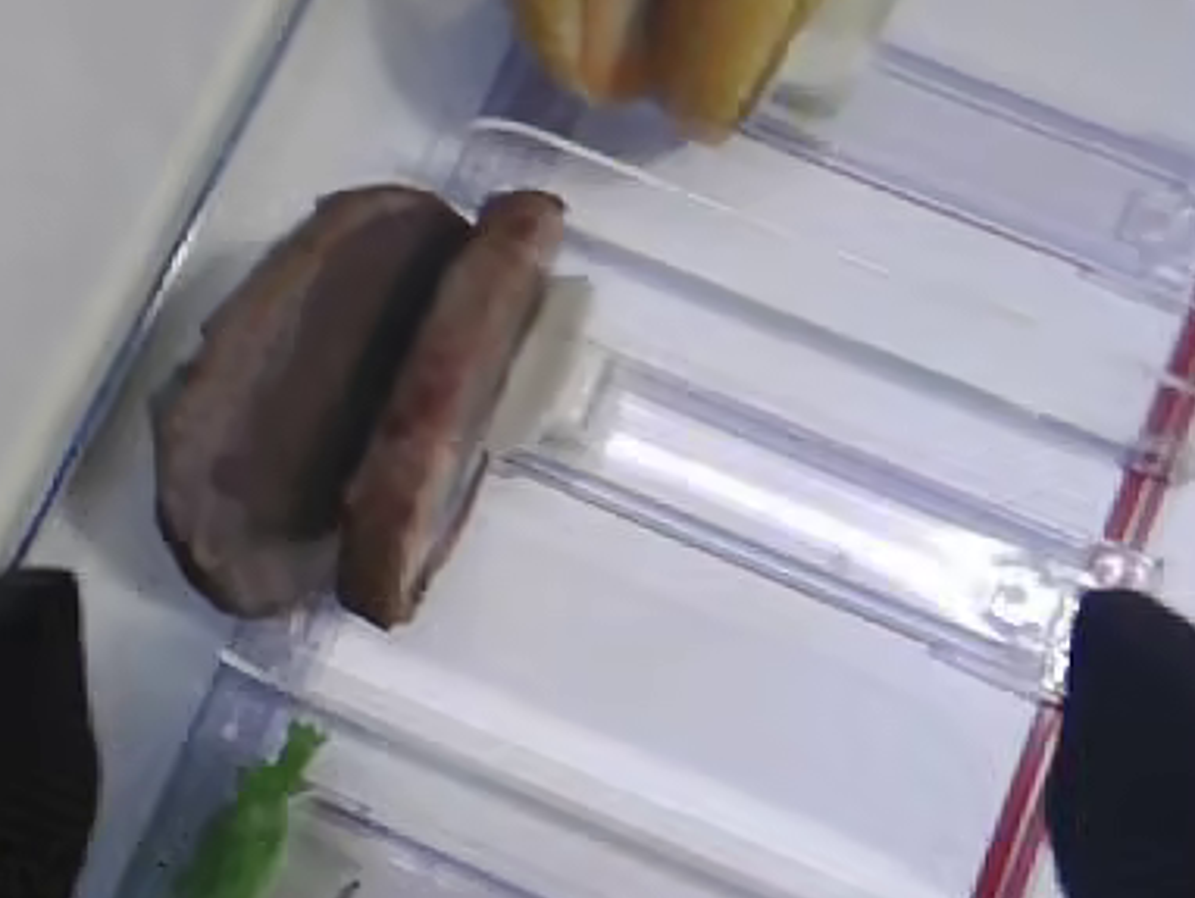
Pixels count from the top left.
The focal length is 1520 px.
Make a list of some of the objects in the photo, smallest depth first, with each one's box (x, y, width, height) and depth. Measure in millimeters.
brown meat patty: [338, 191, 225, 438]; 262 mm
brown meat patty: [153, 185, 319, 431]; 273 mm

